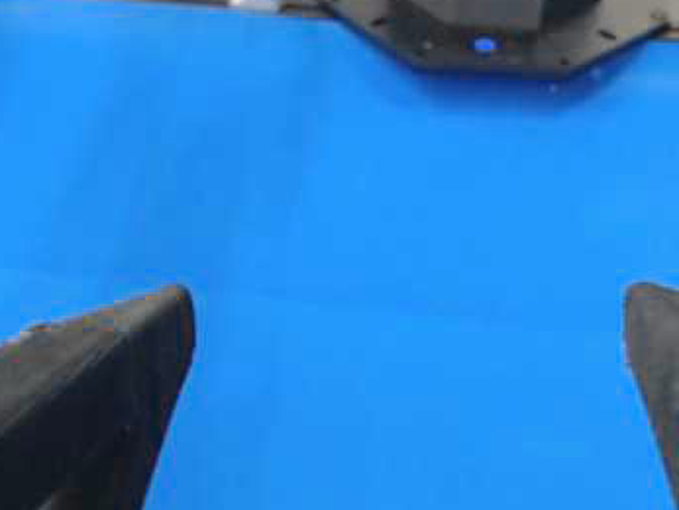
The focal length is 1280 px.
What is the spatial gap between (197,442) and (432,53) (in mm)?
279

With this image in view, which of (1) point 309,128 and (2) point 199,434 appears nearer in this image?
(2) point 199,434

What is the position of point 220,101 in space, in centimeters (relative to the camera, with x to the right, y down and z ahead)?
(-6.3, -8.2, 68.4)

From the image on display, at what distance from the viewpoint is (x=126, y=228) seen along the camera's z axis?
23.98 inches

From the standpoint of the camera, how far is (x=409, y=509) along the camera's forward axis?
1.613 feet

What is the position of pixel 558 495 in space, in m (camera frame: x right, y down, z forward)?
(0.086, 0.094, 0.497)

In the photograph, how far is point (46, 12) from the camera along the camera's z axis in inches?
29.07

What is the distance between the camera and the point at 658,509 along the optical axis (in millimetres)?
493

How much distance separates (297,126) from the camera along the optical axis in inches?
26.37

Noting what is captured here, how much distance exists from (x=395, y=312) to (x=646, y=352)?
16.46 inches

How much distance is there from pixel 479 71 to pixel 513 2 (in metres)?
0.046

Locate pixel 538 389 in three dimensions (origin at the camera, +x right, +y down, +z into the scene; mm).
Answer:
(84, 57, 538)

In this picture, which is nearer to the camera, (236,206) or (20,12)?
(236,206)

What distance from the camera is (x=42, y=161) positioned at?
644 millimetres

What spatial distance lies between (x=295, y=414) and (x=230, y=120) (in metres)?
0.204

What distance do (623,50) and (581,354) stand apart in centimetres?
22.4

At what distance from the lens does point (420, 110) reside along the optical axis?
68.1 cm

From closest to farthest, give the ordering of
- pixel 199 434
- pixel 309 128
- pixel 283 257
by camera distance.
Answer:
pixel 199 434
pixel 283 257
pixel 309 128

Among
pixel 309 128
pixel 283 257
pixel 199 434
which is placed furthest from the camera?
pixel 309 128

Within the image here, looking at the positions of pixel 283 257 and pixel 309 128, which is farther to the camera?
pixel 309 128

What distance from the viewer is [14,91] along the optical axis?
0.687m

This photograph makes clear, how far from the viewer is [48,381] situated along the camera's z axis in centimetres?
11.5
